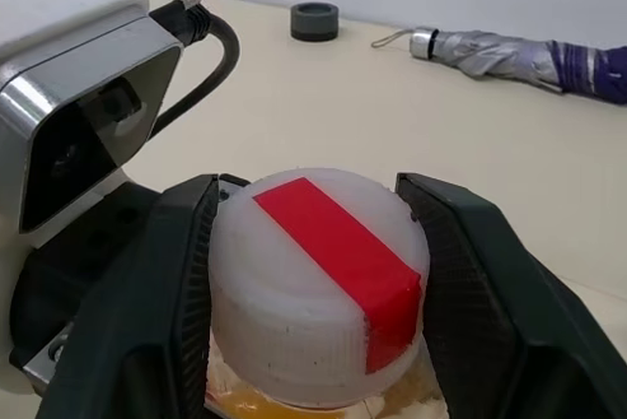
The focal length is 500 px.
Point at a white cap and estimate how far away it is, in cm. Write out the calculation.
Pixel: (321, 256)
Edges: (319, 168), (319, 406)
Apparent size = 406 − 168 = 238 px
True size ≈ 4.2 cm
Depth = focal length × true size / apparent size = 500 × 4.2 / 238 = 8.8 cm
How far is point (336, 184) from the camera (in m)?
0.096
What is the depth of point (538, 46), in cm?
48.1
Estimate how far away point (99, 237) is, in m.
0.139
